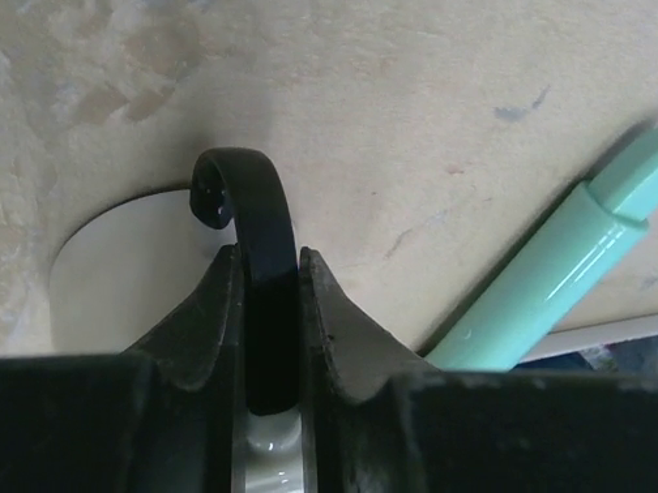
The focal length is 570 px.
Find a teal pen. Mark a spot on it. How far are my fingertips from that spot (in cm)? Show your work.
Where the fingertips would meet: at (272, 288), depth ~ 14.8 cm
Teal pen: at (589, 232), depth ~ 23.0 cm
Ahead = object depth - fingertip depth = 23.0 - 14.8 = 8.2 cm
Right of the fingertips ~ 12.8 cm
Down from the fingertips ~ -0.8 cm
Straight-line distance = sqrt(ahead**2 + right**2 + down**2) = sqrt(8.2**2 + 12.8**2 + (-0.8)**2) = 15.2 cm
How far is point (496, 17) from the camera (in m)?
0.165
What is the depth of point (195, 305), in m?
0.099
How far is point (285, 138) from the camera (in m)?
0.175
